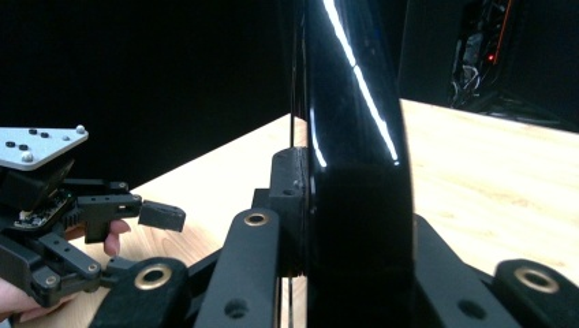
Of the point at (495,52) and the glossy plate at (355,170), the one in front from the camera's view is the glossy plate at (355,170).
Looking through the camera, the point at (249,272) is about 58 millimeters away.
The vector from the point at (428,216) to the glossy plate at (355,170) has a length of 281 millimeters.
